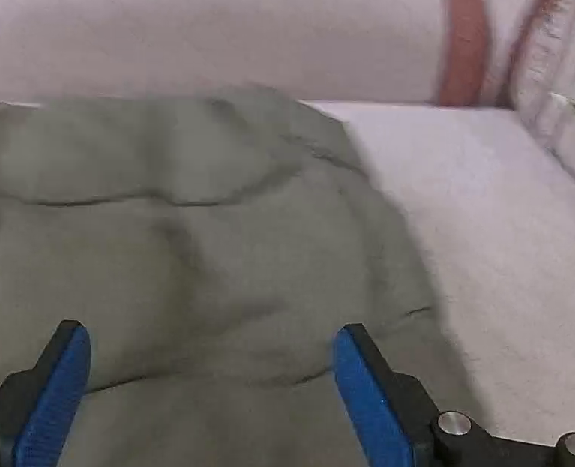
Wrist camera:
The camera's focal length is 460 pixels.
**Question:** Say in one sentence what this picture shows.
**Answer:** A wrinkled grey-green piece of fabric lies on a pale surface, with two blue and black gripper fingers in front of it.

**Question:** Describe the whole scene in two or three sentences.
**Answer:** A large grey-green cloth with soft folds covers most of the view and rests on a pale, slightly pinkish surface. A reddish stripe and some patterned material appear near the top right. Two gripper fingers with blue pads reach in from the bottom, and the image is a little blurry.

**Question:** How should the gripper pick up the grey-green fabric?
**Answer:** Pinch a raised fold gently

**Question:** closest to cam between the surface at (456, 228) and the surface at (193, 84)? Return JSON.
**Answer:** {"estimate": "surface at (456, 228)"}

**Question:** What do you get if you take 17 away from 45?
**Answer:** Taking 17 away from 45 leaves 28.

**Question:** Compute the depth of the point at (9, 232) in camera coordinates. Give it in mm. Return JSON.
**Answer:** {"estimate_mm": 164}

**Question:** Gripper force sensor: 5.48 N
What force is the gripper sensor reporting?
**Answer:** The gripper force sensor reads 5.48 N.

